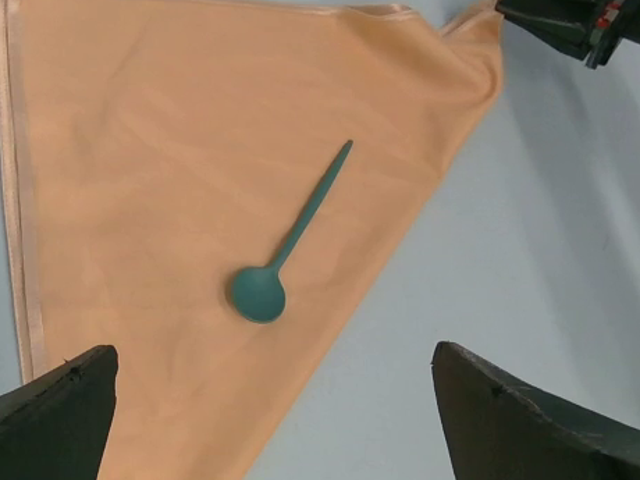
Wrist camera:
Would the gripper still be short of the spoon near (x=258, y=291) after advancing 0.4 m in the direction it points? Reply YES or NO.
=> NO.
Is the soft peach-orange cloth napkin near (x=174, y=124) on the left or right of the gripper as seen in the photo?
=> Left.
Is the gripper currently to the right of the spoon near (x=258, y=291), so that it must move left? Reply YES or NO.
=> YES.
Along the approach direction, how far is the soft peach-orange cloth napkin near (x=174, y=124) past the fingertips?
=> 10.5 in.
